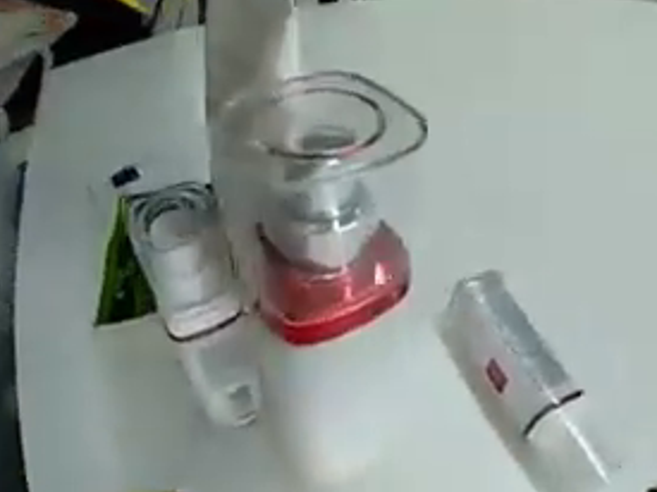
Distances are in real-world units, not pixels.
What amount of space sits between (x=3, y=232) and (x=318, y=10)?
46.6 cm

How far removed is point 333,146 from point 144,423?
18.8 centimetres

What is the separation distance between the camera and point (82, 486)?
0.199 m

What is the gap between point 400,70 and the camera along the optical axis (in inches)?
18.82

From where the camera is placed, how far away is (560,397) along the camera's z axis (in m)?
0.196

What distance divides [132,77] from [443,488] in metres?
0.483

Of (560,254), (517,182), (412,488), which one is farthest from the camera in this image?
(517,182)

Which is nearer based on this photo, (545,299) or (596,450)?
(596,450)

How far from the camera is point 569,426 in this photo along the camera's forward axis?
0.190 m

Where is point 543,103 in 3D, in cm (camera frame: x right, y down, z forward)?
(20.0, -13.9, 43.6)

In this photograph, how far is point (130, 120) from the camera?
42.4 centimetres

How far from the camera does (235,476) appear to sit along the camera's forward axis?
20.4 cm

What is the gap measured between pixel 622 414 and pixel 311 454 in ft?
0.522

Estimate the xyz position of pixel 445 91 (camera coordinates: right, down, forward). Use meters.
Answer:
(0.105, -0.145, 0.446)

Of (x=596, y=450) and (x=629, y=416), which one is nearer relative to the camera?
(x=596, y=450)

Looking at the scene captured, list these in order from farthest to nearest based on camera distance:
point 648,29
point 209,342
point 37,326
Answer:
point 648,29, point 37,326, point 209,342

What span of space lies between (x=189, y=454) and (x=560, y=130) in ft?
1.262

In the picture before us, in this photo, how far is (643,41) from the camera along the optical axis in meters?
0.612

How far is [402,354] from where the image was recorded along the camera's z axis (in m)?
0.248

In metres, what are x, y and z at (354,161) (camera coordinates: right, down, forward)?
(0.005, -0.016, 0.092)

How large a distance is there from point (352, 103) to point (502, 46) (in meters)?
0.517

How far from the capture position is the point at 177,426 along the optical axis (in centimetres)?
22.2
